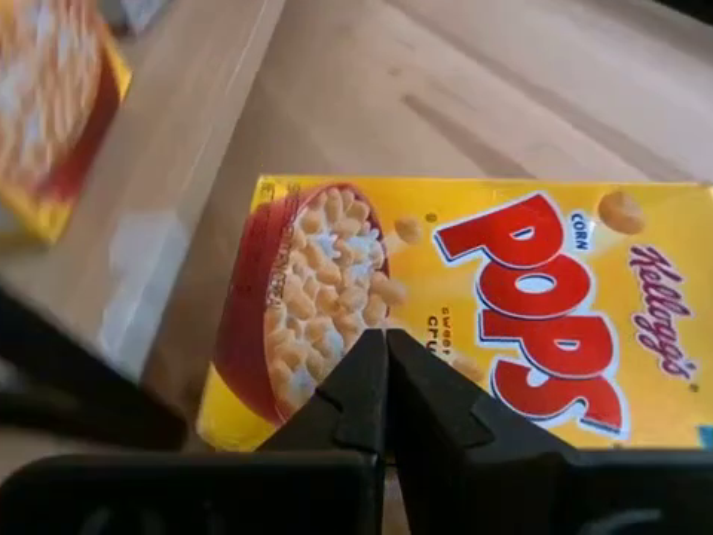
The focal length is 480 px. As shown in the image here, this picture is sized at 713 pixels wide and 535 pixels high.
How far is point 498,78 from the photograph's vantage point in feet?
0.639

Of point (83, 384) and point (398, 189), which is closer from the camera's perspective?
point (83, 384)

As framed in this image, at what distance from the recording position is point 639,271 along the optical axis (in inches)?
4.52

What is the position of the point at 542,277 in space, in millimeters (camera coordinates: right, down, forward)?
(44, 2, 116)

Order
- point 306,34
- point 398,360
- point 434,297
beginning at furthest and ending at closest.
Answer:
point 306,34, point 434,297, point 398,360

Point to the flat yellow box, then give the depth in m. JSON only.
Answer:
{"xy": [349, 299], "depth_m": 0.116}

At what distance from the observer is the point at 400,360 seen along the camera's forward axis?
0.289ft

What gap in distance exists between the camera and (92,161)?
0.135m

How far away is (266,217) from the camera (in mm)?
129

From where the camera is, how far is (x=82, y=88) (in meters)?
0.134

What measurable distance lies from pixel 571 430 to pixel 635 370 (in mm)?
20

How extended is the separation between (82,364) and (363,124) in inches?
5.22

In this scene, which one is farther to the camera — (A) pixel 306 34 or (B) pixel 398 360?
(A) pixel 306 34

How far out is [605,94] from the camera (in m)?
0.185

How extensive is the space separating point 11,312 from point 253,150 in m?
0.121

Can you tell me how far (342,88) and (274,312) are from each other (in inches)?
4.72

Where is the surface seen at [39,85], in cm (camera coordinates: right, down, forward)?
(-7.9, -4.6, 11.8)

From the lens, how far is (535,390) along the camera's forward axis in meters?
0.103
